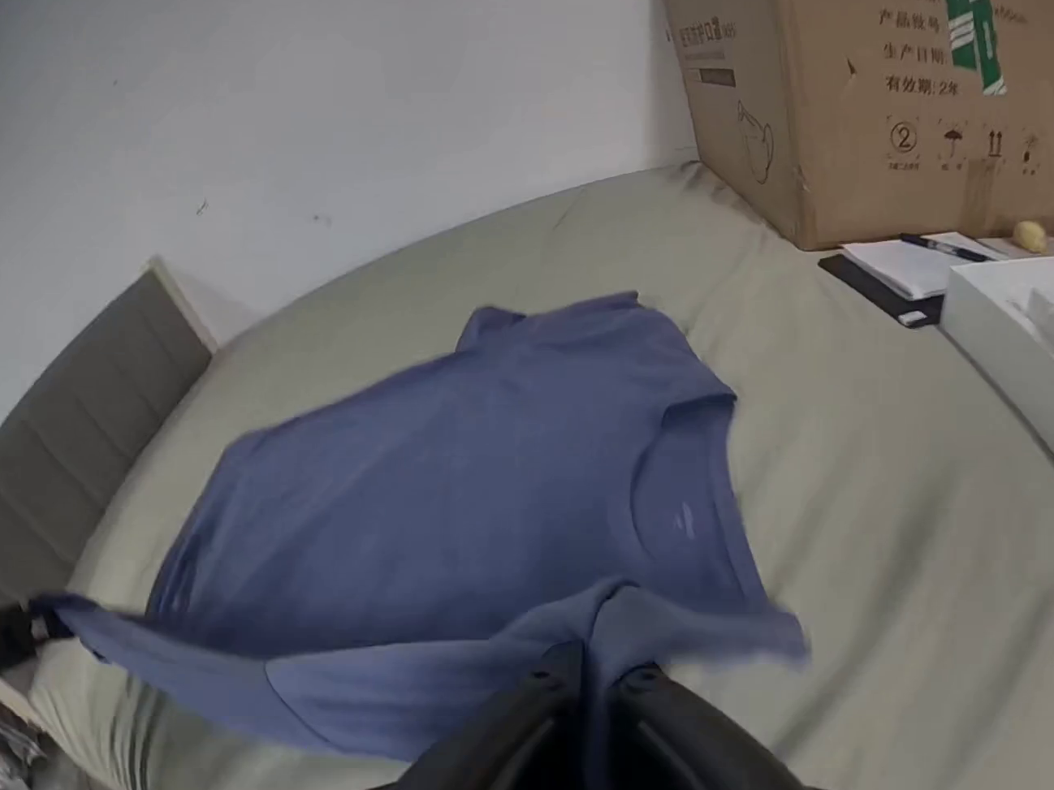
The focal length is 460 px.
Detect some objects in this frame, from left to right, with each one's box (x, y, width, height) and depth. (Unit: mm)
dark blue cloth: [50, 294, 755, 465]; 322 mm
black notebook: [819, 252, 125, 77]; 358 mm
white paper: [842, 240, 117, 61]; 385 mm

